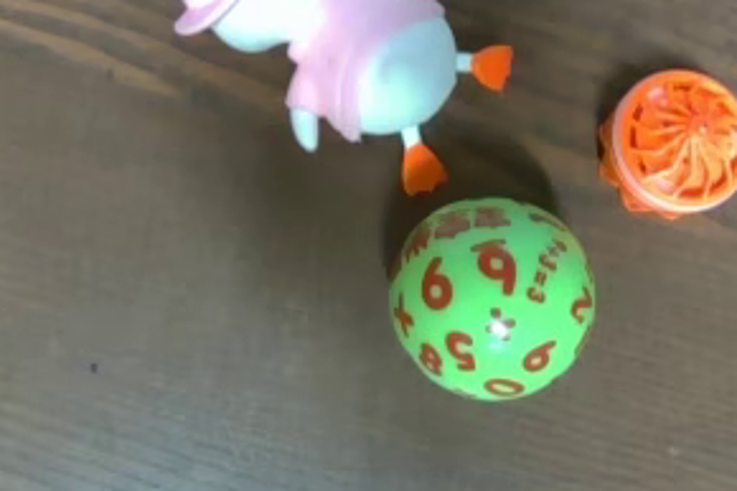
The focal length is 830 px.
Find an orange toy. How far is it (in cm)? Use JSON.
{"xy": [679, 141], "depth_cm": 29.5}
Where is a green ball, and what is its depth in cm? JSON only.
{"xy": [491, 293], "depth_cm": 24.3}
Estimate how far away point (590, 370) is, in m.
0.309
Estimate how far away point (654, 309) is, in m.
0.314
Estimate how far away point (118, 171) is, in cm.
30.5
